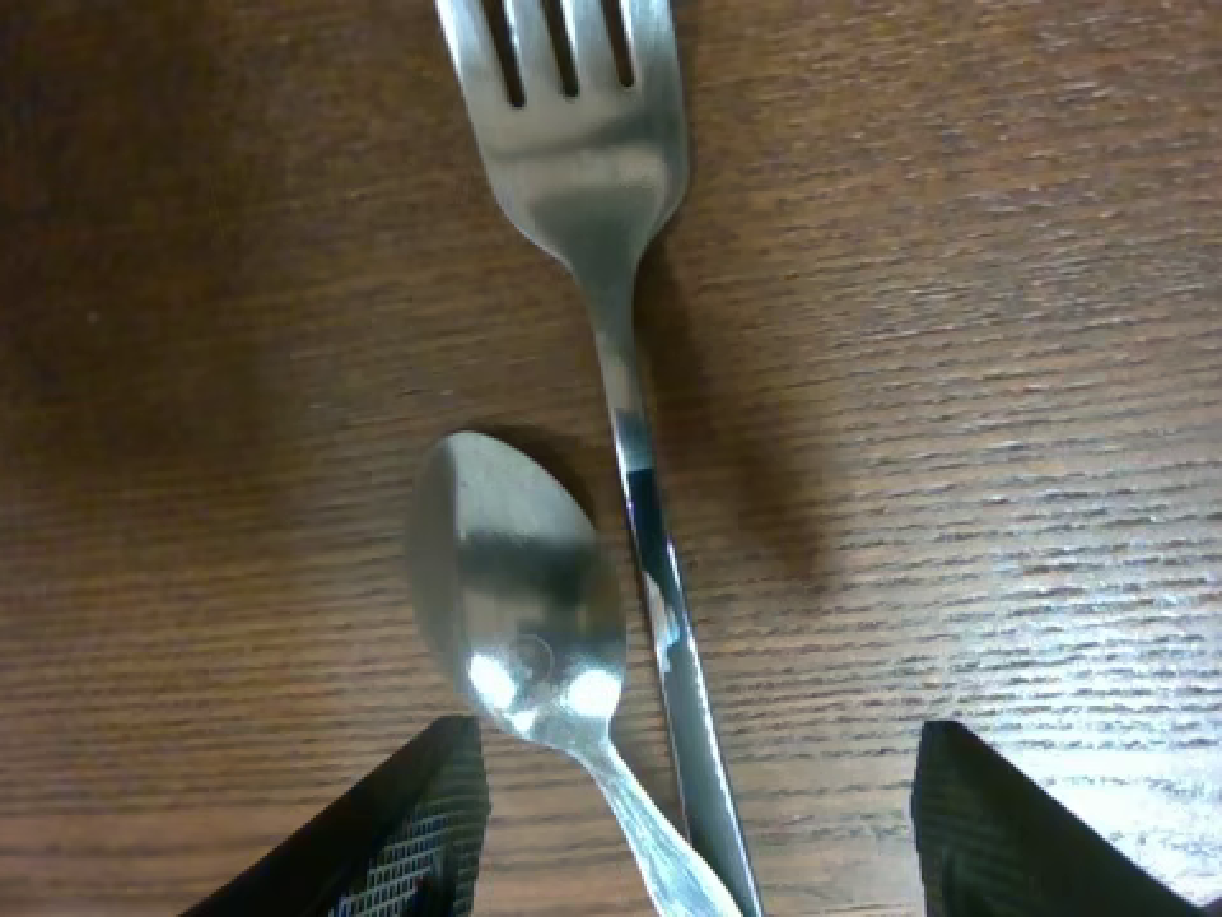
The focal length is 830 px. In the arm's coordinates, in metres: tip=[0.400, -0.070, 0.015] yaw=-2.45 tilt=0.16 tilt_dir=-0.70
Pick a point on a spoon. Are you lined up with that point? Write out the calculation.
Spoon: at (520, 615)
Spot straight below the gripper: (695, 654)
Error right in the image ≈ -0.025 m
Error up in the image ≈ 0.006 m
Image right, in the arm's axes = (cos(yaw), sin(yaw)) = (cos(-2.45), sin(-2.45)) = (-0.770, -0.638)
Image up, in the arm's axes = (-sin(yaw), cos(yaw)) = (0.638, -0.770)
Move = error right · image right + error up · image up = -0.025 · (-0.770, -0.638) + 0.006 · (0.638, -0.770) = (0.023, 0.011) m
New position = tip + move = (0.400, -0.070) + (0.023, 0.011) = (0.423, -0.059) m
Distance to move = √(0.023² + 0.011²) = 0.025 m
Lined up (within 0.02 m)? 0.025 ≥ 0.02, so no
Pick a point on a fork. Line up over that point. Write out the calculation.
Fork: at (581, 151)
Spot straight below the gripper: (695, 654)
Error right in the image ≈ -0.014 m
Error up in the image ≈ 0.068 m
Image right, in the arm's axes = (cos(yaw), sin(yaw)) = (cos(-2.45), sin(-2.45)) = (-0.770, -0.638)
Image up, in the arm's axes = (-sin(yaw), cos(yaw)) = (0.638, -0.770)
Move = error right · image right + error up · image up = -0.014 · (-0.770, -0.638) + 0.068 · (0.638, -0.770) = (0.054, -0.043) m
New position = tip + move = (0.400, -0.070) + (0.054, -0.043) = (0.454, -0.113) m
Distance to move = √(0.054² + (-0.043)²) = 0.069 m
Lined up to begin with (within 0.02 m)? 0.069 ≥ 0.02, so no
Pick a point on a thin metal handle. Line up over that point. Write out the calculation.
Thin metal handle: at (701, 765)
Spot straight below the gripper: (695, 654)
Error right in the image ≈ 0.001 m
Error up in the image ≈ -0.018 m
Image right, in the arm's axes = (cos(yaw), sin(yaw)) = (cos(-2.45), sin(-2.45)) = (-0.770, -0.638)
Image up, in the arm's axes = (-sin(yaw), cos(yaw)) = (0.638, -0.770)
Move = error right · image right + error up · image up = 0.001 · (-0.770, -0.638) + (-0.018) · (0.638, -0.770) = (-0.012, 0.013) m
New position = tip + move = (0.400, -0.070) + (-0.012, 0.013) = (0.388, -0.057) m
Distance to move = √((-0.012)² + 0.013²) = 0.018 m
Lined up to begin with (within 0.02 m)? 0.018 < 0.02, so yes
